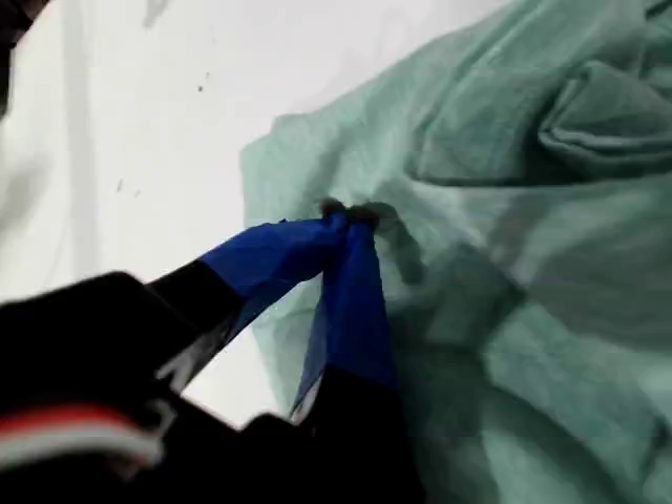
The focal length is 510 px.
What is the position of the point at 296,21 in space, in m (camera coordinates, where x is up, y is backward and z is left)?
(0.089, -0.200, 0.014)

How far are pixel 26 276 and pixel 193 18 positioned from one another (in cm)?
20.4

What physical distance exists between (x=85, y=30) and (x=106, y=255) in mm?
133

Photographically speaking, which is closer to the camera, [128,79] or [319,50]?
[319,50]

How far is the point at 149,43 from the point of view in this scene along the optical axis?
261mm

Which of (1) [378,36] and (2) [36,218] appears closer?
(1) [378,36]

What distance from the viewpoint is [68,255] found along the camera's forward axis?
30.2 cm

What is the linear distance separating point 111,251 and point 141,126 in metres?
0.07

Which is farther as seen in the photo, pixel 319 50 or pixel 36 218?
pixel 36 218

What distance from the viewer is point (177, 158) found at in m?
0.24

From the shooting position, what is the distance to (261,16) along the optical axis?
8.36 inches

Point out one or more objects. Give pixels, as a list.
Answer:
- t-shirt [525, 210]

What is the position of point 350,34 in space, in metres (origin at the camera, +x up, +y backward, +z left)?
(0.077, -0.184, -0.006)

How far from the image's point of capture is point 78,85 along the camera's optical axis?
301 mm

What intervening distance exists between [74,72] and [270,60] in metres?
0.16

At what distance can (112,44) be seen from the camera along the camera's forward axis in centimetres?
28.0

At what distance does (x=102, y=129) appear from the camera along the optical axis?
0.932ft

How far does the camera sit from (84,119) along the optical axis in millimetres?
296
